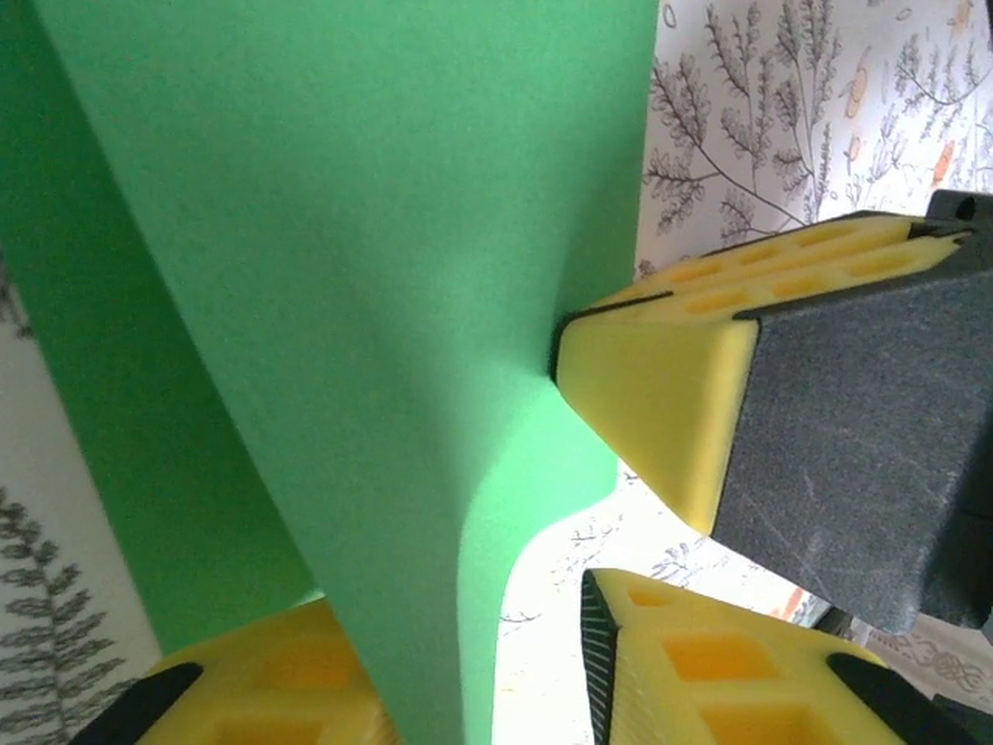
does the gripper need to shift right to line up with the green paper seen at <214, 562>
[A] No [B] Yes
A
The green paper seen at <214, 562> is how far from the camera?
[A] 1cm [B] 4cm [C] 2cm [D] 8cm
D
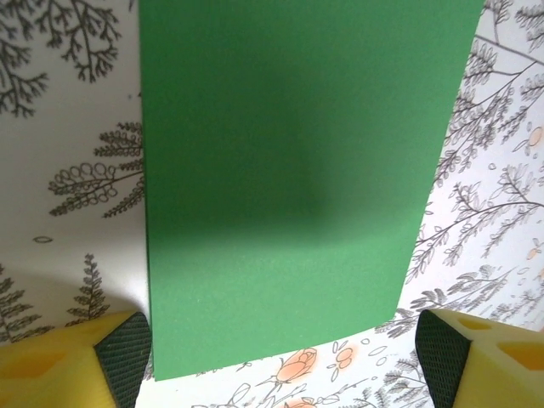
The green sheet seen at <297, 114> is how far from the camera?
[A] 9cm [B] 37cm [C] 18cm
A
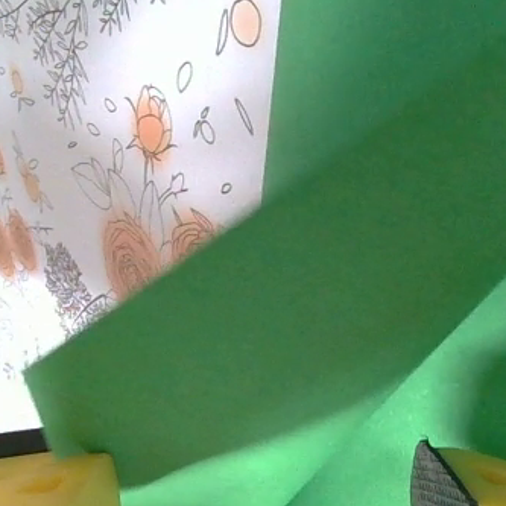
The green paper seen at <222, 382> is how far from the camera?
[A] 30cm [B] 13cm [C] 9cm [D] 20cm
C
